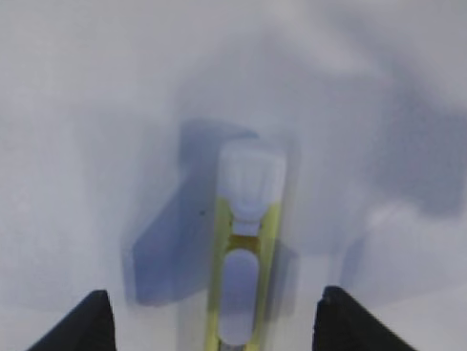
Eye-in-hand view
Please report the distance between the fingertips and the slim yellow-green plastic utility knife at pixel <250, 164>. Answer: My estimate: 4.0 cm.
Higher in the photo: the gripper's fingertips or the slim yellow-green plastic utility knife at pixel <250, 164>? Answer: The slim yellow-green plastic utility knife at pixel <250, 164> is higher in the photo.
